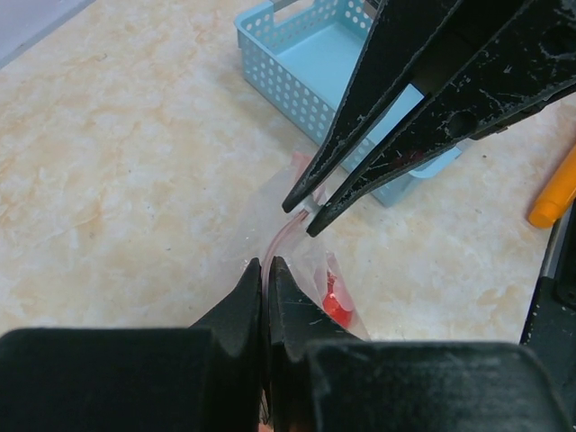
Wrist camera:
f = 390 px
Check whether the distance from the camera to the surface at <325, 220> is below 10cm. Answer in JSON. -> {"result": false}
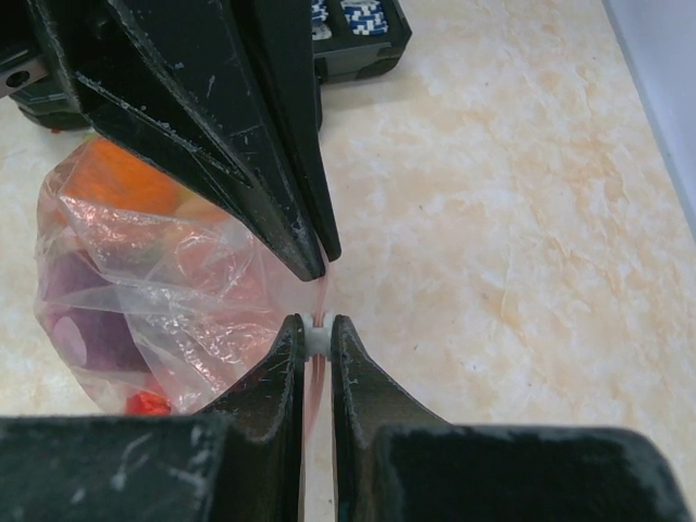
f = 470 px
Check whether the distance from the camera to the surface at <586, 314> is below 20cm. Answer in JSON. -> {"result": false}
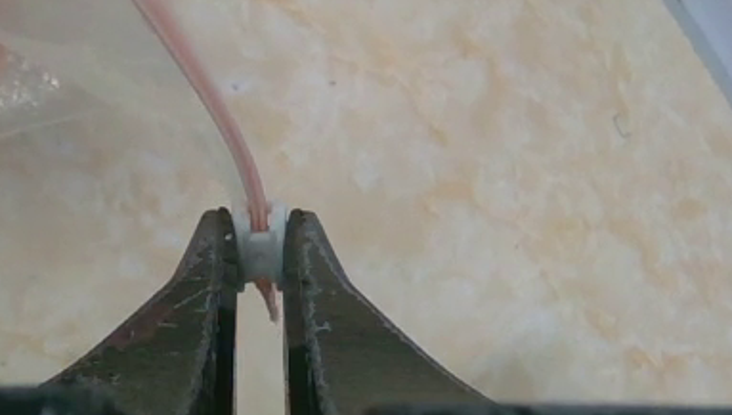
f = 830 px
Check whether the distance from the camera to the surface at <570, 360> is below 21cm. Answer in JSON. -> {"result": false}
